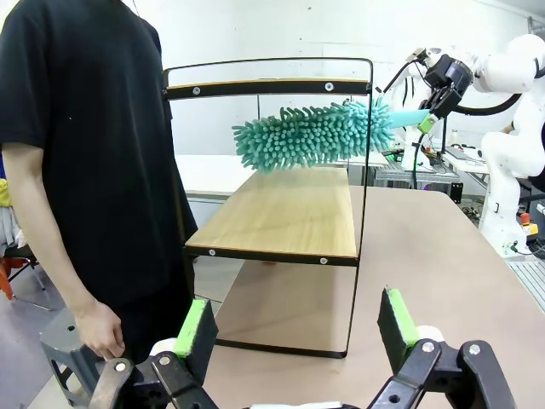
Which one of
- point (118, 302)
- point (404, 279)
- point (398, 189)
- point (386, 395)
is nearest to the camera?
point (386, 395)

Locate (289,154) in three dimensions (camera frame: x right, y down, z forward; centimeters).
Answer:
(2.9, -9.2, 51.7)

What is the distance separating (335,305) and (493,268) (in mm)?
383

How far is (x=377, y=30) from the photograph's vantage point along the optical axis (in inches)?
114.34

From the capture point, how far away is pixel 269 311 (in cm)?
47.5

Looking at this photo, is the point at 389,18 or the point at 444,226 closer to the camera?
the point at 444,226

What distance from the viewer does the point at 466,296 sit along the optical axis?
47.7 centimetres

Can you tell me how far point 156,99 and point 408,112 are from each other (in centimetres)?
49.5

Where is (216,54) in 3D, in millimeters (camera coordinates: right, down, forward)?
(-553, -1516, 2745)

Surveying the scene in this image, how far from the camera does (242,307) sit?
19.04 inches

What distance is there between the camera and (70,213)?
40.8cm

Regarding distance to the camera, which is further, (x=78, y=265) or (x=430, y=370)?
(x=78, y=265)

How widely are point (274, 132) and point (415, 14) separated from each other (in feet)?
11.356

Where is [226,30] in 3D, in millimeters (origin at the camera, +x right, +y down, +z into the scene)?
(-498, -1899, 2876)

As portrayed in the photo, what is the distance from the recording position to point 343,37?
3014 millimetres

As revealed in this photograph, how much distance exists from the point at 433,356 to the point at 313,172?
569 millimetres

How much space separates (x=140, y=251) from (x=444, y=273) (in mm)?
589

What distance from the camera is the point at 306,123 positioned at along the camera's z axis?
0.501 m

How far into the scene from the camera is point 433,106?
1.708ft

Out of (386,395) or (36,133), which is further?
(36,133)

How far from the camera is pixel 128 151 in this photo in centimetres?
47.5

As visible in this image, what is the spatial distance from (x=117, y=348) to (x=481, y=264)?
751 mm

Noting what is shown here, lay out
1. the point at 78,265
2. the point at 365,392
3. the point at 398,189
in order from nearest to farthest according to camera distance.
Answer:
the point at 365,392
the point at 78,265
the point at 398,189
